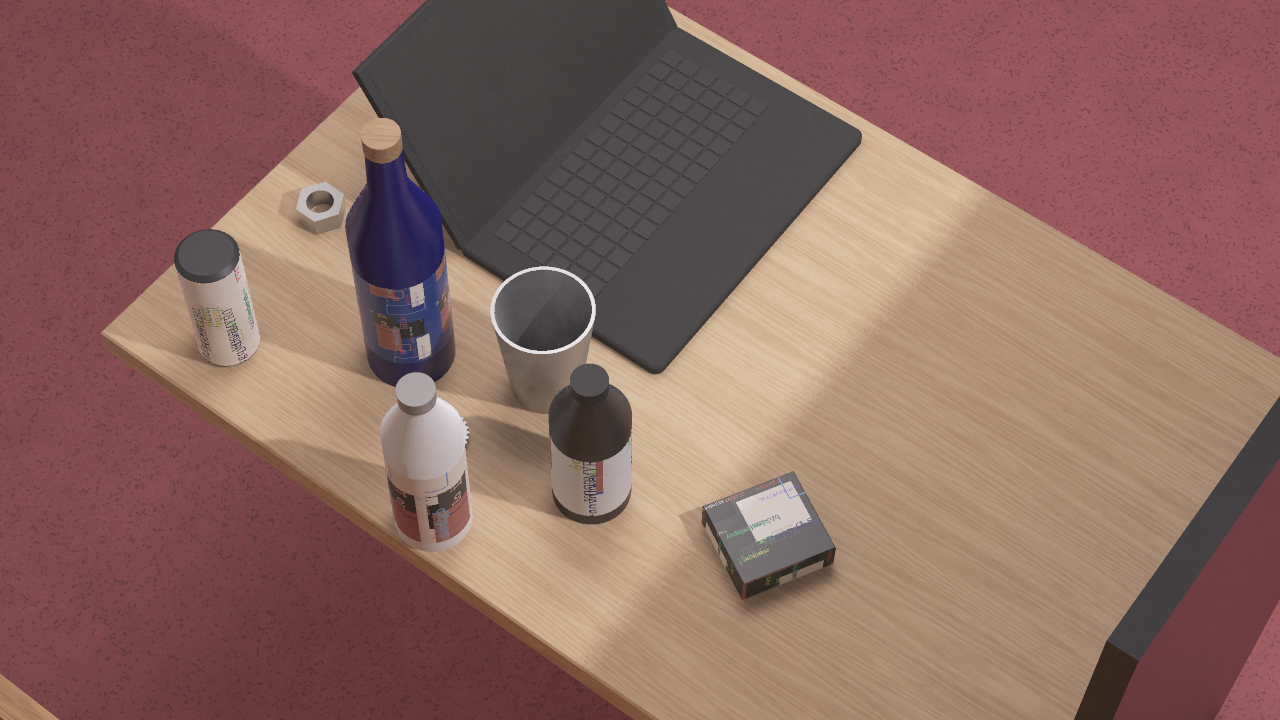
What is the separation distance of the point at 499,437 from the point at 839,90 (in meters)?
1.16

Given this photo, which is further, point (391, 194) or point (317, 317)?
point (317, 317)

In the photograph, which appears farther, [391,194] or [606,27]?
[606,27]

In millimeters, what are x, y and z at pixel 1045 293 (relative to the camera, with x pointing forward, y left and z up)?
(2013, -354, 58)

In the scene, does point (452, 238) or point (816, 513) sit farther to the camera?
point (452, 238)

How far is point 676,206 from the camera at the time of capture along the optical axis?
2044mm

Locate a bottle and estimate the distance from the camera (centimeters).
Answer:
[426, 466], 175.5 centimeters

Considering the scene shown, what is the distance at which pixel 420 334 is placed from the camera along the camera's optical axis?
1.89 metres

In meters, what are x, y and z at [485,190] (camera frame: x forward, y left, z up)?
(2.025, 0.136, 0.149)

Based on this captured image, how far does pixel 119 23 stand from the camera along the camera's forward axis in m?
3.00

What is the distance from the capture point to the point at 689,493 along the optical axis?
6.244ft

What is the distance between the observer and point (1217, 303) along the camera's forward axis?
2.77m

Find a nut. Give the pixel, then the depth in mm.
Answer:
[317,198], 2050 mm

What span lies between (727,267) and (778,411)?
145 mm

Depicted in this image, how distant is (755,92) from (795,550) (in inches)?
18.96

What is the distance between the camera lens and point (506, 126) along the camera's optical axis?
2.03 m

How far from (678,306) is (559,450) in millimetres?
237

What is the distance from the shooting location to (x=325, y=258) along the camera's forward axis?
2.03 meters

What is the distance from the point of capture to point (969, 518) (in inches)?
74.51
